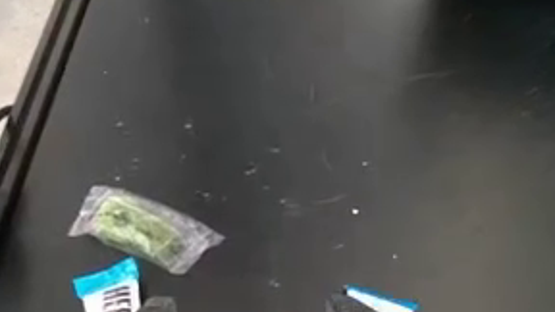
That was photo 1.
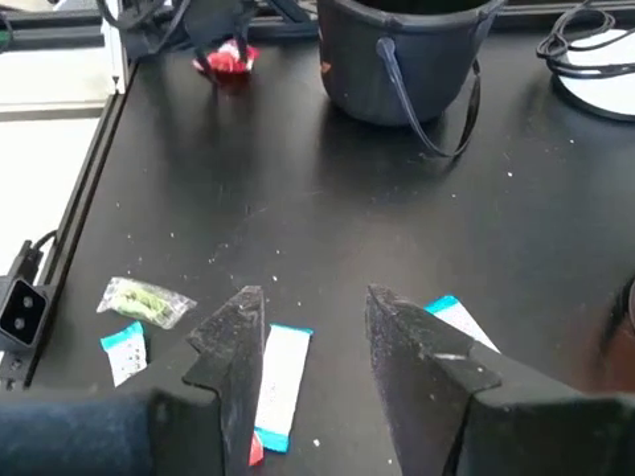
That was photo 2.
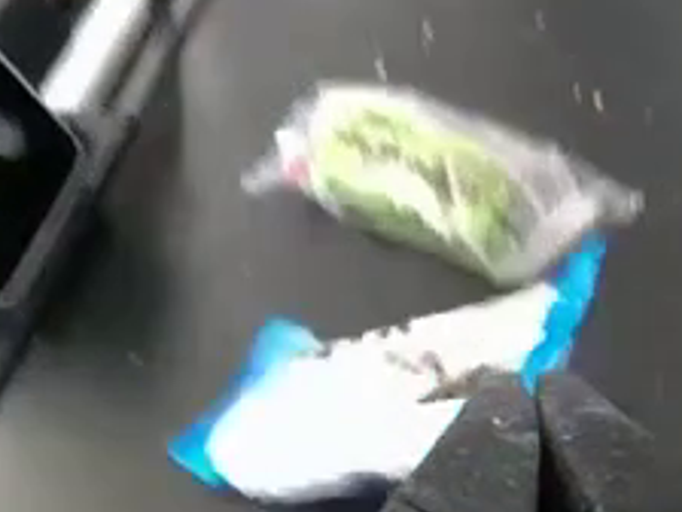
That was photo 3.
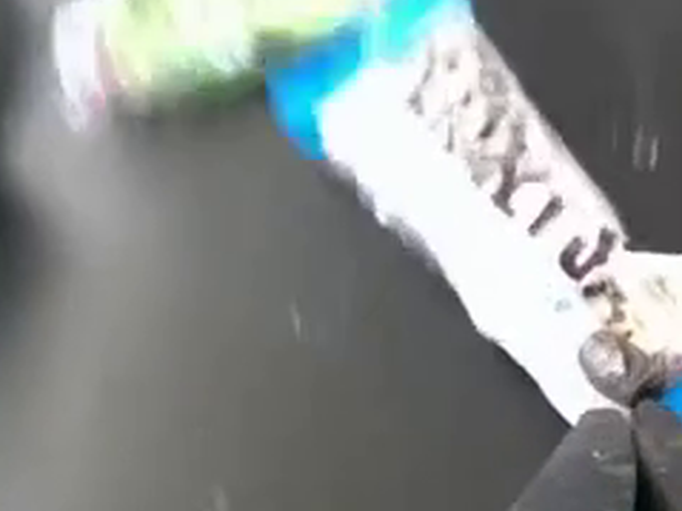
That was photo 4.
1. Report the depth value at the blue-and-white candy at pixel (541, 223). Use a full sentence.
The estimated depth of the blue-and-white candy at pixel (541, 223) from the camera is 12.8 cm.
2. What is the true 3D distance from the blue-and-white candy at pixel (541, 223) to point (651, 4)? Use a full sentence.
A string stretched from the blue-and-white candy at pixel (541, 223) to point (651, 4) would measure 4.9 cm.
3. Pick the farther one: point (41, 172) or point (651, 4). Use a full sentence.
Between point (41, 172) and point (651, 4), the greater distance from the camera belongs to point (41, 172).
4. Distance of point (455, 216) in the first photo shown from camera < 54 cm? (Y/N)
Y
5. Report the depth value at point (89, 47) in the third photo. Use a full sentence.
Looking through the camera, point (89, 47) in the third photo is about 25.9 cm away.
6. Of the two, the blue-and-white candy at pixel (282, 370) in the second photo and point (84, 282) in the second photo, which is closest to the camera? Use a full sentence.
Of the blue-and-white candy at pixel (282, 370) in the second photo and point (84, 282) in the second photo, the one in front from the camera's view is the blue-and-white candy at pixel (282, 370) in the second photo.
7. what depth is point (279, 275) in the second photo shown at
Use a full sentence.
The camera sees point (279, 275) in the second photo shown at a depth of 36.1 cm.
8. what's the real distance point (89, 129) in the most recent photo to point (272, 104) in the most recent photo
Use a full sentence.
A straight line from point (89, 129) in the most recent photo to point (272, 104) in the most recent photo would be 3.7 cm long.
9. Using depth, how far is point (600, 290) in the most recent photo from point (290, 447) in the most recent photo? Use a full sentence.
The actual distance between point (600, 290) in the most recent photo and point (290, 447) in the most recent photo is close to 4.9 cm.
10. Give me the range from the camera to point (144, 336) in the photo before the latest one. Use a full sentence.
Point (144, 336) in the photo before the latest one sits 20.4 cm from the camera.
